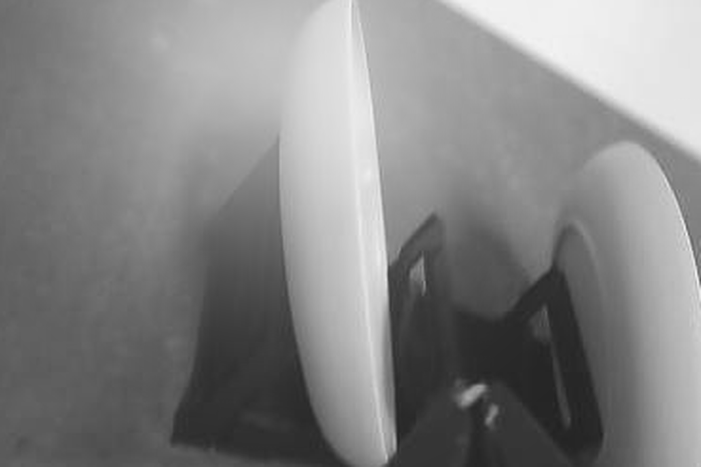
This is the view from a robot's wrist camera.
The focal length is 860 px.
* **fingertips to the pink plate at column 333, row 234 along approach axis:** 5.4 inches
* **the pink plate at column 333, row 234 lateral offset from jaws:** Left 1.8 inches
